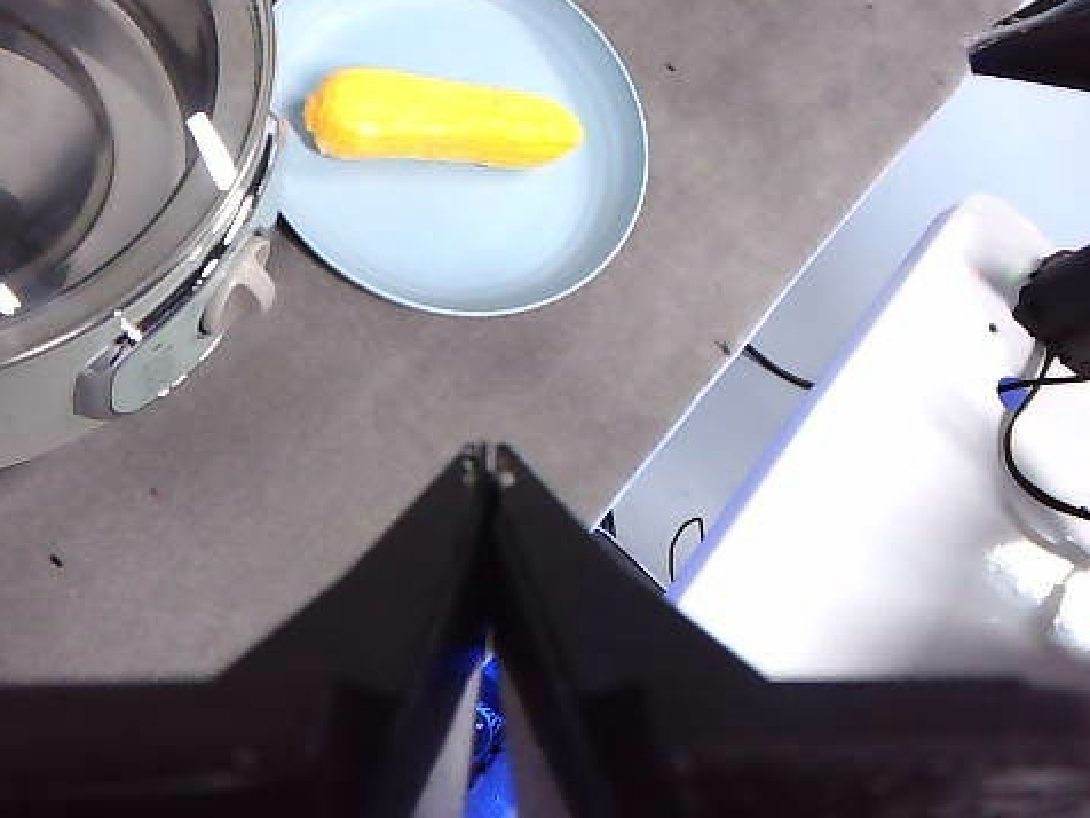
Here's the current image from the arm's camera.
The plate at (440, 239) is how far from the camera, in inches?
Close to 19.4 in.

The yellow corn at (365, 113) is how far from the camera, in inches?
Close to 18.5 in.

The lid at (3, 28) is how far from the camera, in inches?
Close to 16.0 in.

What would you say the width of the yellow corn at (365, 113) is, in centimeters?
Around 3.7 cm, I'd say.

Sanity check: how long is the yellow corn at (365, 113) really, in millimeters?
134 mm, roughly.

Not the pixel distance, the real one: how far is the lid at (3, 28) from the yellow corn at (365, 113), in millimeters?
Approximately 149 mm.

